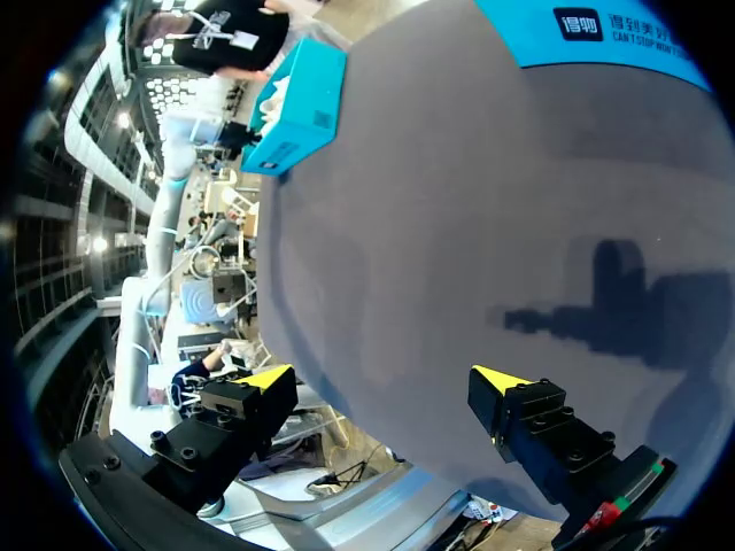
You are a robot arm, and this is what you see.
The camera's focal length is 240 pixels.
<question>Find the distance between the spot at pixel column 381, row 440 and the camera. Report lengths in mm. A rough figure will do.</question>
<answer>415</answer>
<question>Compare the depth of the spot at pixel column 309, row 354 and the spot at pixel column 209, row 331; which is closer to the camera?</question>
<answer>spot at pixel column 309, row 354</answer>
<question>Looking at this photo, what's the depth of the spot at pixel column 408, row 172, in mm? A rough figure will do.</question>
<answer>336</answer>
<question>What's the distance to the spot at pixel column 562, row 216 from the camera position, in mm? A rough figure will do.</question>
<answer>194</answer>
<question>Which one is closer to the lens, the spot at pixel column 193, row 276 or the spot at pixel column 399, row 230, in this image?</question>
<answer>spot at pixel column 399, row 230</answer>
